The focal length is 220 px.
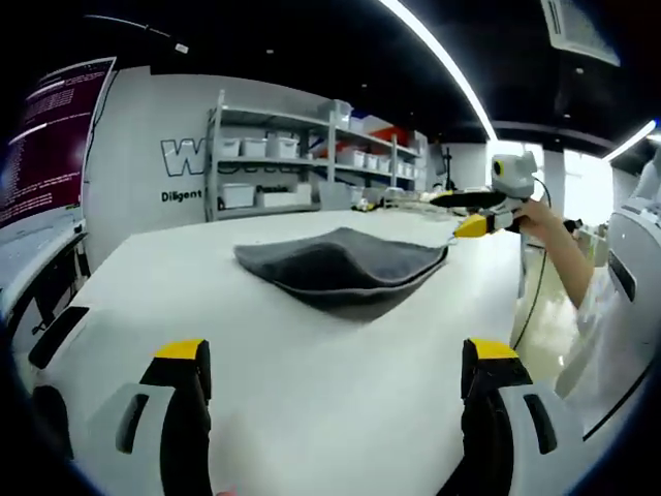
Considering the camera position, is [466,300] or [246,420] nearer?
[246,420]

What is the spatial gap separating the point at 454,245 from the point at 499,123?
576.2 centimetres

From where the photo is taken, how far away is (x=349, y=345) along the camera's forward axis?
19.9 cm

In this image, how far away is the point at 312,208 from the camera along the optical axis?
2.744 metres

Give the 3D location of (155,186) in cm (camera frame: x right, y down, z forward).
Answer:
(-207.4, -70.9, 182.0)

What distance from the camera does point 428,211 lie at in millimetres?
1374

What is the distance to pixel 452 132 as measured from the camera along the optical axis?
16.802ft

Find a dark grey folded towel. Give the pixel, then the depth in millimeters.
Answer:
(341, 267), 271 millimeters

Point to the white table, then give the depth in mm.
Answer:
(310, 361), 177 mm

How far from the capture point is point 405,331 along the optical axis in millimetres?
220

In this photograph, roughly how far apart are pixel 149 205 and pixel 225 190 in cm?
99.9

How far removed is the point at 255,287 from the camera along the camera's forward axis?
0.320 m

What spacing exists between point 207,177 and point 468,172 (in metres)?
6.312

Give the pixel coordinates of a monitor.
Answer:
(52, 134)

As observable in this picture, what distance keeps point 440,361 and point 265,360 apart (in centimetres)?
16.0

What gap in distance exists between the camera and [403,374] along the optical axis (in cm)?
15.8

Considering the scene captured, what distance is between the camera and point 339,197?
265.1cm

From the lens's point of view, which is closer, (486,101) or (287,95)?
(287,95)

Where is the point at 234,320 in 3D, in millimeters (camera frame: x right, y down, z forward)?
(-118, 85, 228)

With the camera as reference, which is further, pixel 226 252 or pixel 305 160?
pixel 305 160
